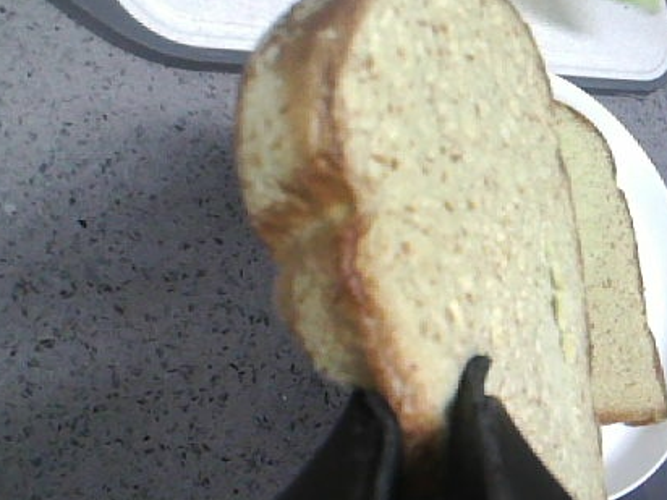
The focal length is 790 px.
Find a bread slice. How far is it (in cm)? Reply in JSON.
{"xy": [628, 382], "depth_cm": 32.7}
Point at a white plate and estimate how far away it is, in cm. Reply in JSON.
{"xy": [635, 452], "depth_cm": 33.2}
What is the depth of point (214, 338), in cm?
25.5
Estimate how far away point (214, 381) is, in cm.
25.1
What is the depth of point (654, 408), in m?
0.33
